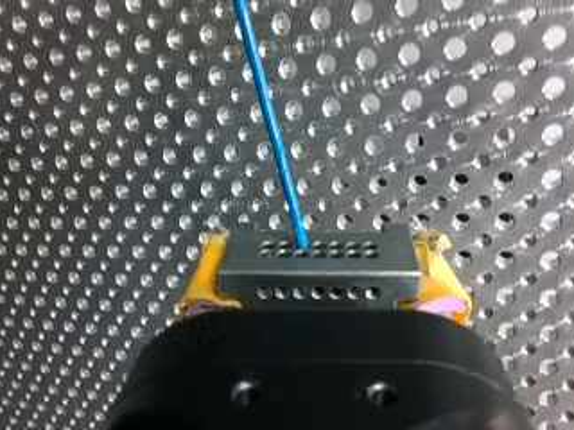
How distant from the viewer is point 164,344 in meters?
0.084

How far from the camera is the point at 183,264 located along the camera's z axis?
0.348 metres

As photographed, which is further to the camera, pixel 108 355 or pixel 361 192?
pixel 108 355

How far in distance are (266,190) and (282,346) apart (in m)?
0.226

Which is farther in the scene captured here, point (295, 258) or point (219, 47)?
point (219, 47)

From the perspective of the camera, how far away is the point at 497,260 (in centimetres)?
26.7

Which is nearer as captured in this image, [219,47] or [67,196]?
[219,47]

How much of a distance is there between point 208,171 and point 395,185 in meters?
0.108

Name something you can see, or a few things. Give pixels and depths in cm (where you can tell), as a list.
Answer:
- small grey connector (316, 276): 10.9 cm
- blue cable (269, 117)

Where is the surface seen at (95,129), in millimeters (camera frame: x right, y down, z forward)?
(-113, -51, 332)

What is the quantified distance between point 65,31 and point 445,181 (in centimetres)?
22.6

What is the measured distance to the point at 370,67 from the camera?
0.839 ft

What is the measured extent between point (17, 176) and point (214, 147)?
0.152m

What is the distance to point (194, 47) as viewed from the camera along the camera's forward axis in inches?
11.34

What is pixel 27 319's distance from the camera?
1.383 feet

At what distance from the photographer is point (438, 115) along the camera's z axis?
0.252 m

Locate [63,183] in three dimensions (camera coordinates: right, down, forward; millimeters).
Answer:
(-142, -20, 358)

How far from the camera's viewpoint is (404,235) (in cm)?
12.0
